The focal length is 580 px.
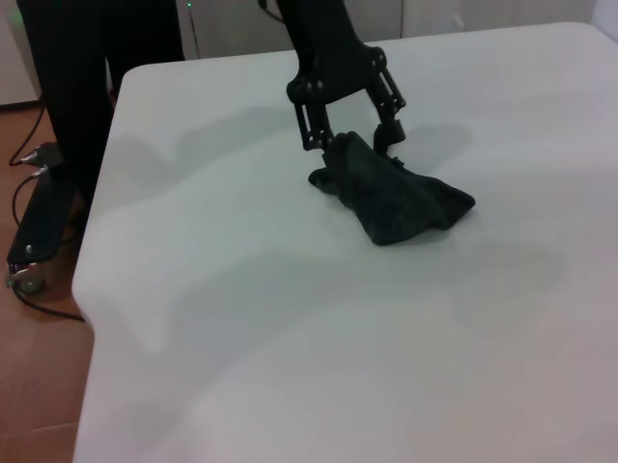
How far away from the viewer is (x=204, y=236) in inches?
18.32

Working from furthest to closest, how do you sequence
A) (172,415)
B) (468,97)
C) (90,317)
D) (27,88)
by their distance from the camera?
(27,88) → (468,97) → (90,317) → (172,415)

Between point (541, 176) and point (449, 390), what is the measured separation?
246mm

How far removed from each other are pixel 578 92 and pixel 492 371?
0.390 m

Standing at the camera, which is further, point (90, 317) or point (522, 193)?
point (522, 193)

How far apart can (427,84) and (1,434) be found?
3.588 ft

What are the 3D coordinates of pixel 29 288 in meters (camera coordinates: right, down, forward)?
(-0.721, 0.141, 1.488)

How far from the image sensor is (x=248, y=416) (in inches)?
13.55

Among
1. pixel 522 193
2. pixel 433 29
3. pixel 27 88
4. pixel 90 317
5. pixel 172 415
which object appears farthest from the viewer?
pixel 27 88

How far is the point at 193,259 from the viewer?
0.445 m

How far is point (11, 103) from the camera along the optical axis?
2.133 metres

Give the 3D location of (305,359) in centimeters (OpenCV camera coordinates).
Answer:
(-0.6, 8.1, 37.4)

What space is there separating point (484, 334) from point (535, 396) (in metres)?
0.051

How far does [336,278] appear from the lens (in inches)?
16.86

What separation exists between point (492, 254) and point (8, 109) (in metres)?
2.178

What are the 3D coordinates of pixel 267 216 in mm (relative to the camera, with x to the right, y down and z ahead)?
(-39, -14, 483)

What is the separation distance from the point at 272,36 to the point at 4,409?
118.6cm

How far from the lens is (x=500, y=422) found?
0.338 m

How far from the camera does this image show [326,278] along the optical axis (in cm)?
42.8

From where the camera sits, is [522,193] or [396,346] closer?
[396,346]

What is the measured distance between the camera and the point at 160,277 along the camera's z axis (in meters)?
0.433

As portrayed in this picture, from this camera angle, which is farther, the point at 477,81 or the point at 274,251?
the point at 477,81

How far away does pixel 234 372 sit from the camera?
367 millimetres
